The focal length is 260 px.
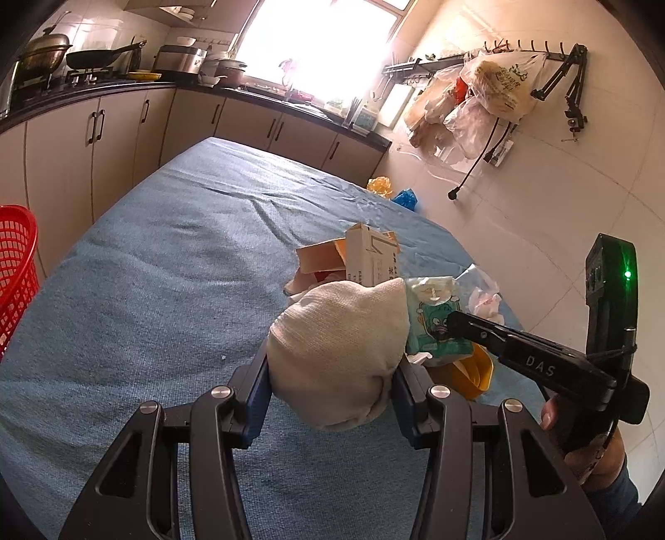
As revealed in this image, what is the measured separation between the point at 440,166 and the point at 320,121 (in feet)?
2.65

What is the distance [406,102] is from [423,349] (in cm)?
175.6

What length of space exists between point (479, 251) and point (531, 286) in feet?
0.76

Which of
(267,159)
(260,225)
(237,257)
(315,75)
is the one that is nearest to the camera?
(237,257)

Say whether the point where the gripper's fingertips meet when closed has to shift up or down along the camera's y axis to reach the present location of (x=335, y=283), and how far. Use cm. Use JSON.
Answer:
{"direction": "up", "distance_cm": 3.2}

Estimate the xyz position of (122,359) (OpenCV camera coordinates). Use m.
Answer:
(-0.119, 0.048, 0.103)

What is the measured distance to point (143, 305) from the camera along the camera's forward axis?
0.447 feet

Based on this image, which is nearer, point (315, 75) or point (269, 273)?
point (269, 273)

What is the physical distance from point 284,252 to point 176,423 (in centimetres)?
20.8

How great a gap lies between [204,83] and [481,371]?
1.88 metres

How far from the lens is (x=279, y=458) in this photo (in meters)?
0.11

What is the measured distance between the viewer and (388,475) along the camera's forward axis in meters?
0.12

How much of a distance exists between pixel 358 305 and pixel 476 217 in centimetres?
85.3

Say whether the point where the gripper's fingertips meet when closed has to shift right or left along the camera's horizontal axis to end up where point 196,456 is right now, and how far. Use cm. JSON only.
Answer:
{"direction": "left", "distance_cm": 3.4}

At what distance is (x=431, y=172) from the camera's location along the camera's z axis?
40.93 inches

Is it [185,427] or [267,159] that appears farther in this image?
[267,159]

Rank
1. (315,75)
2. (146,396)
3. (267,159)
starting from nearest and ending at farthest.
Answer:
1. (146,396)
2. (267,159)
3. (315,75)

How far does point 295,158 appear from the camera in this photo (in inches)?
57.98

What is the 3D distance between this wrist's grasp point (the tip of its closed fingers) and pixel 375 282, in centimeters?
6.1

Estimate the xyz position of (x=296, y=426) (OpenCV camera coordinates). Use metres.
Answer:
(-0.020, 0.088, 0.129)

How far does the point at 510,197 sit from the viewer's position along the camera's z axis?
62.8cm

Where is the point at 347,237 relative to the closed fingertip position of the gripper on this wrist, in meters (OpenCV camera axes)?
(0.012, -0.062, 0.049)

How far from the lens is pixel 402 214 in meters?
0.59

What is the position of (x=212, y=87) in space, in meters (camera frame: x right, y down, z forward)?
(-0.725, -1.156, 1.125)

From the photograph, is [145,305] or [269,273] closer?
[145,305]

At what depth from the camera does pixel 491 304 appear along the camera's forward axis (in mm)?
312

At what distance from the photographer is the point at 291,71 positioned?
4.559 ft
